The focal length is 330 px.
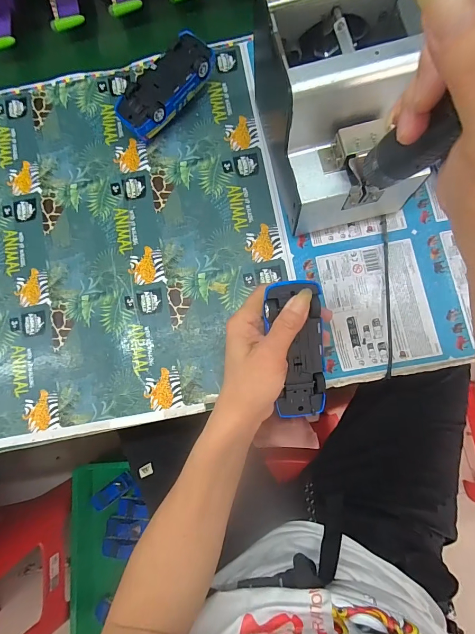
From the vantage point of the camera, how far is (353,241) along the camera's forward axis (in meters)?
0.378

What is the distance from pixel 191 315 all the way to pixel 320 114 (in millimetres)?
237

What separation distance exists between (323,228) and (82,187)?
11.82 inches

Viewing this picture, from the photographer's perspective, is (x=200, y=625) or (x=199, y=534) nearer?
(x=199, y=534)

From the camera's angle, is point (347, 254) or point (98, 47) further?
point (98, 47)

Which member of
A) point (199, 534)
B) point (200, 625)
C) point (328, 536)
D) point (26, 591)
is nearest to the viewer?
point (199, 534)

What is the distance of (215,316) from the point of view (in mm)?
372

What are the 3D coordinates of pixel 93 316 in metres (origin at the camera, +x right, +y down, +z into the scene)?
(-0.168, -0.001, 0.384)

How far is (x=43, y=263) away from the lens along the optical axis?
396mm

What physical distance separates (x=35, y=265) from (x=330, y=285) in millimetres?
351

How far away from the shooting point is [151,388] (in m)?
0.365

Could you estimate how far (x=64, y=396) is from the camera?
14.63 inches

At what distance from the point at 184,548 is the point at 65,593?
2.878 feet

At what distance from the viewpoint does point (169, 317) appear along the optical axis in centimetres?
37.6

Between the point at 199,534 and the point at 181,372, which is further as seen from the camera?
the point at 181,372

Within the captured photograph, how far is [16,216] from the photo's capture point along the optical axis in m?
0.408

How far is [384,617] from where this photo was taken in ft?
0.973

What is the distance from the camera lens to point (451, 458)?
0.499 m

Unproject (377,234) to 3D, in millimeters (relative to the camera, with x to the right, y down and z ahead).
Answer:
(161, -94, 376)

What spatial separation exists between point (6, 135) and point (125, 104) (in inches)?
6.95

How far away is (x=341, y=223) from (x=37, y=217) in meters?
0.371

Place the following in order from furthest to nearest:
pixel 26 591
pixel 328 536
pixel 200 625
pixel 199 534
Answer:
pixel 26 591
pixel 328 536
pixel 200 625
pixel 199 534

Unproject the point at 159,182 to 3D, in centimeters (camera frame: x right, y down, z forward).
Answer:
(-9.6, -16.5, 40.3)
